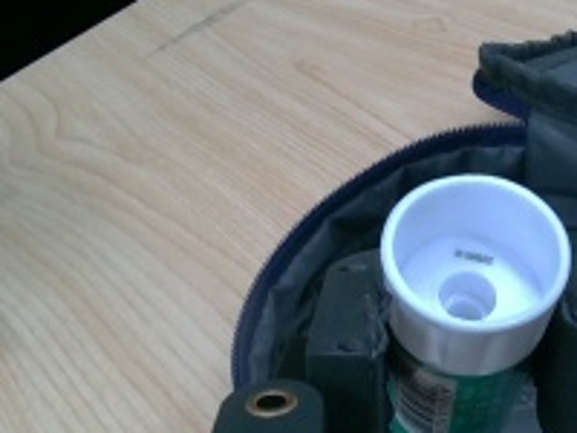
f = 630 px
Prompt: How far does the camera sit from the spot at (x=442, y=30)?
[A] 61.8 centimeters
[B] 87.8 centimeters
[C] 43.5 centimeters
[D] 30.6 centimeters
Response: [D] 30.6 centimeters

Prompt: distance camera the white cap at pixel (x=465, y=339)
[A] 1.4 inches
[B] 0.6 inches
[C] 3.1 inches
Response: [C] 3.1 inches

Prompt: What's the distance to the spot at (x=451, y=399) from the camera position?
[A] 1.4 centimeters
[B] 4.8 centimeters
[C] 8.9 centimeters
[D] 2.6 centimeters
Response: [C] 8.9 centimeters

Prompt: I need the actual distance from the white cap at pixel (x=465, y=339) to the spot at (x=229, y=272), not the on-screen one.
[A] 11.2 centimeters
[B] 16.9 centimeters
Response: [B] 16.9 centimeters

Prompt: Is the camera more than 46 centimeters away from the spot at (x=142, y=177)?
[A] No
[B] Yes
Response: [A] No

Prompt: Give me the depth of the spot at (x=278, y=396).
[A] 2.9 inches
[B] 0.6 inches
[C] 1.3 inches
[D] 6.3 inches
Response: [A] 2.9 inches

